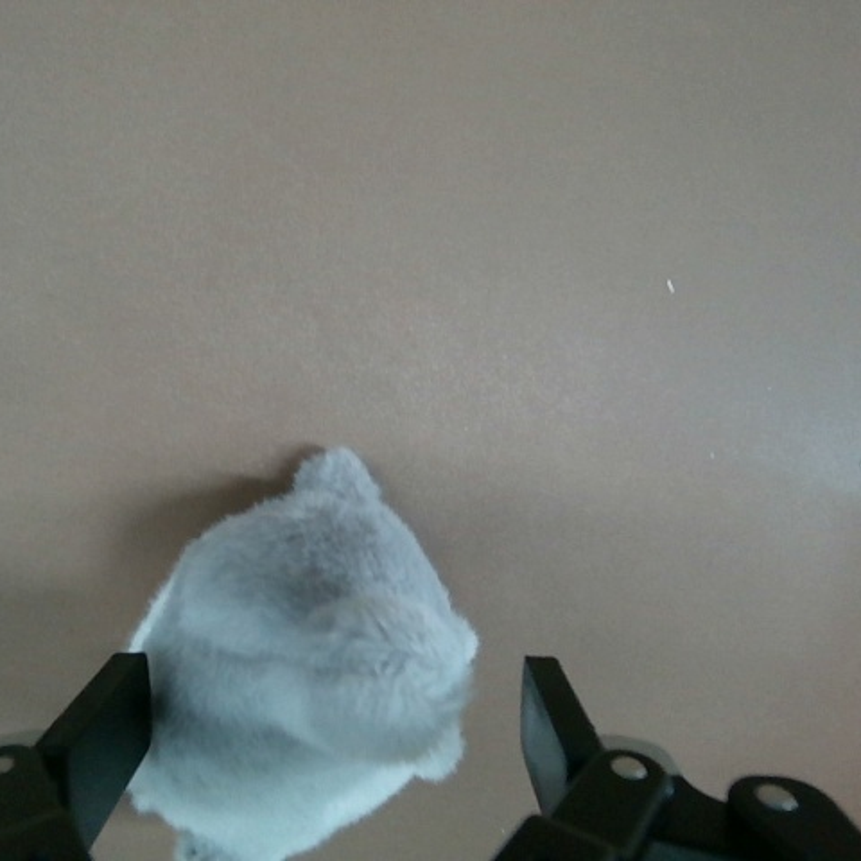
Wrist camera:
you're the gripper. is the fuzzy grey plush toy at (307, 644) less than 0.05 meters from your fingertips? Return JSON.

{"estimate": true}

